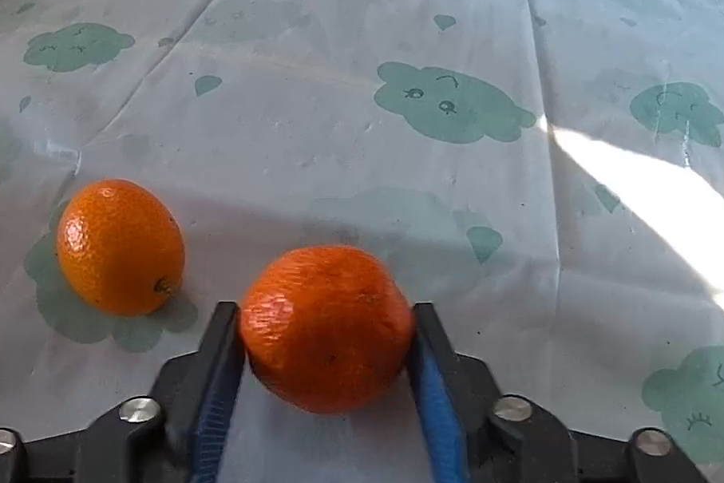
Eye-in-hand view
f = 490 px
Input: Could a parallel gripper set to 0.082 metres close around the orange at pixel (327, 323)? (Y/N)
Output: Y
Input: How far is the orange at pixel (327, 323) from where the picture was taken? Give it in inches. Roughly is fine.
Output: 4 inches
